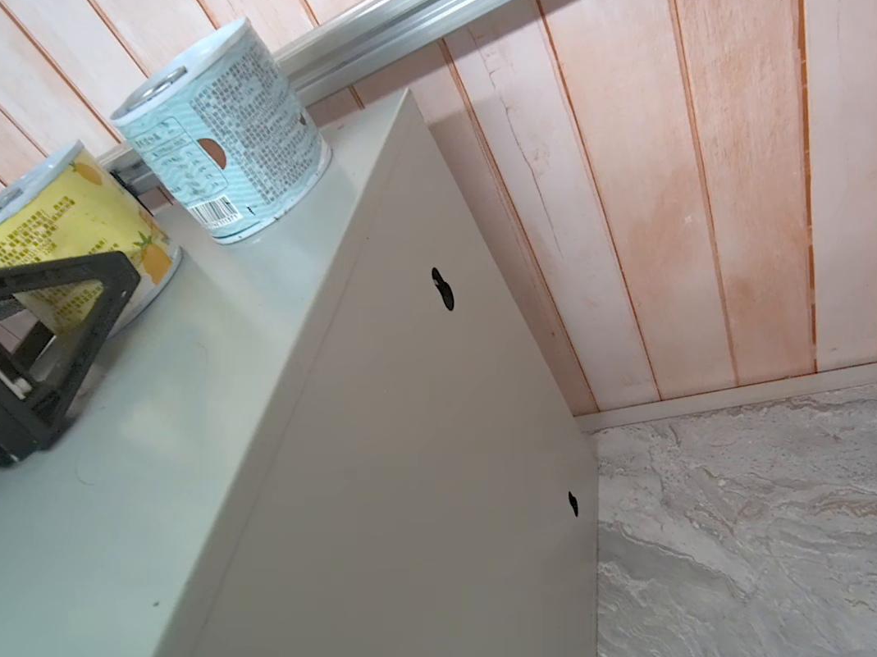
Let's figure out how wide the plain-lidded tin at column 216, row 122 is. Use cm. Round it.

7

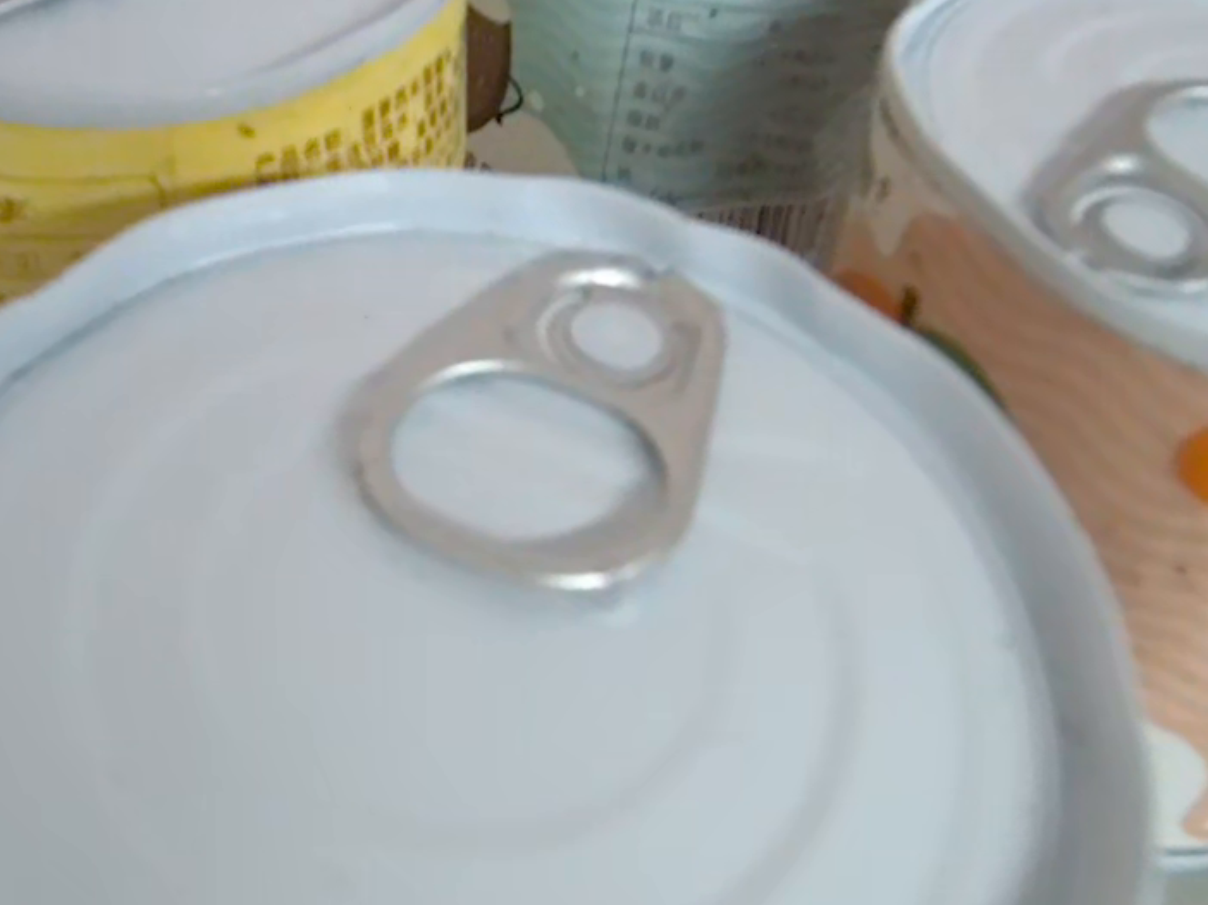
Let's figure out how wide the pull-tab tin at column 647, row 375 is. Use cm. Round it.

2

